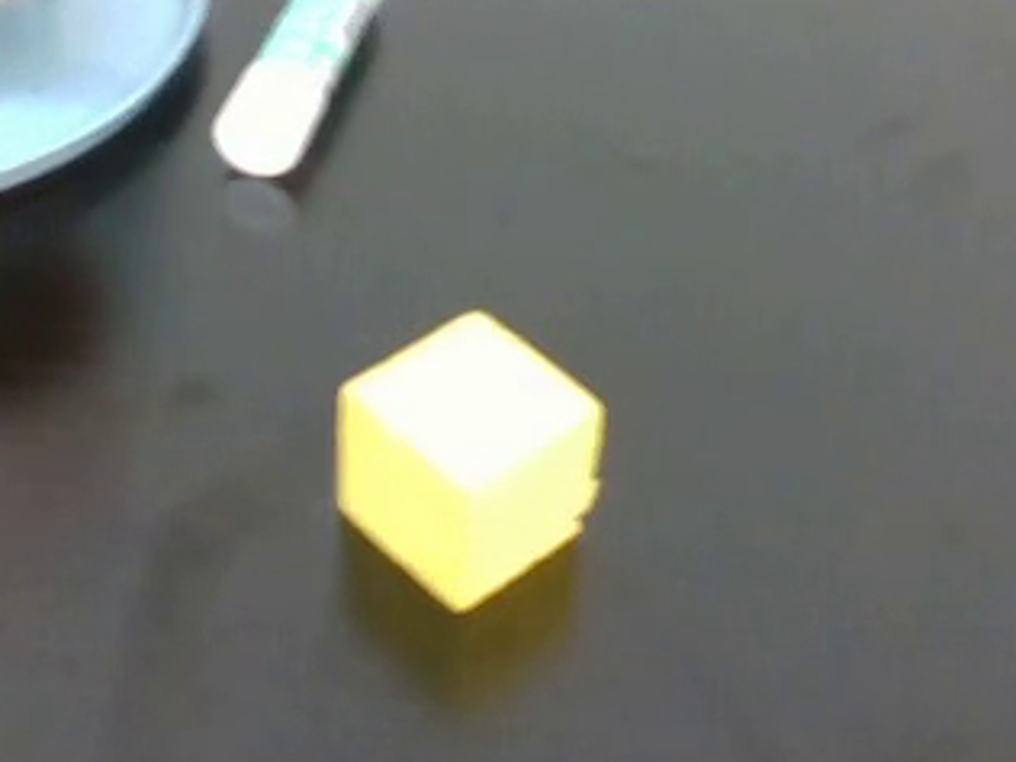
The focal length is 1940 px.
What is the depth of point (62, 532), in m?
0.39
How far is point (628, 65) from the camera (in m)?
0.54
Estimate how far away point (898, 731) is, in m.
0.37
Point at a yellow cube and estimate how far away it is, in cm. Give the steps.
Pixel: (471, 448)
Endpoints: (380, 366), (560, 545)
Apparent size = √((560 − 380)² + (545 − 366)²) = 254 px
Real size ≈ 5.3 cm
Depth = focal length × real size / apparent size = 1940 × 5.3 / 254 = 40.5 cm
